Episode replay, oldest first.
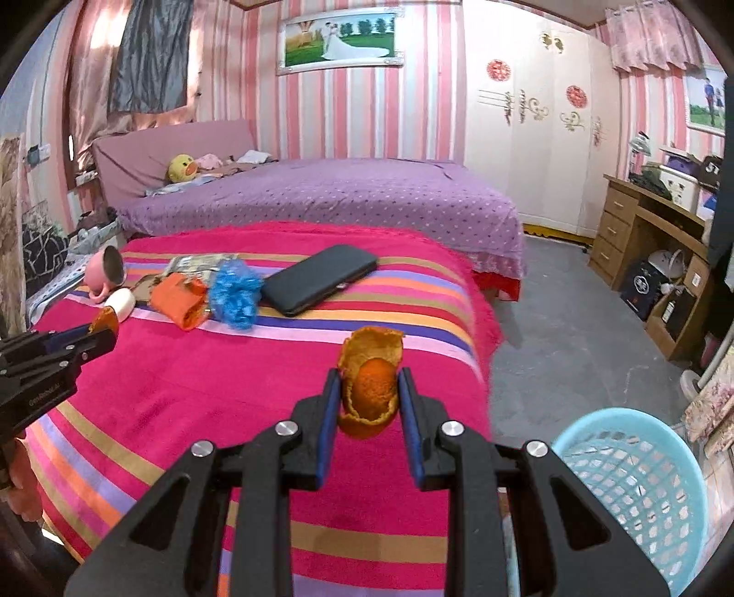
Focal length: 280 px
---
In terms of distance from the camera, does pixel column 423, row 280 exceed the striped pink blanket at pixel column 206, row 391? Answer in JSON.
{"value": true}
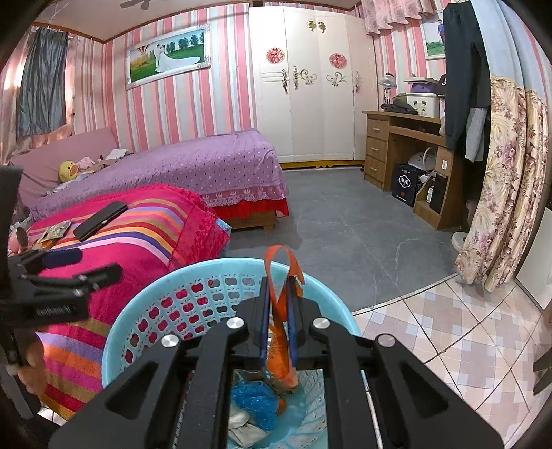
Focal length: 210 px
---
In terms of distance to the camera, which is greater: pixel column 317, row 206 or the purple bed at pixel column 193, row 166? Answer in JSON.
{"value": "pixel column 317, row 206"}
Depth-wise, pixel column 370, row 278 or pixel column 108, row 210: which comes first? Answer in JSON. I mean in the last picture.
{"value": "pixel column 108, row 210"}
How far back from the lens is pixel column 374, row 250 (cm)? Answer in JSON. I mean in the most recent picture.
{"value_cm": 104.0}
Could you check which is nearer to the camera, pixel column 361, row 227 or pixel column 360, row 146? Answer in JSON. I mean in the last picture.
{"value": "pixel column 361, row 227"}
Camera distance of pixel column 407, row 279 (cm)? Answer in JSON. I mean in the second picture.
{"value_cm": 82.9}
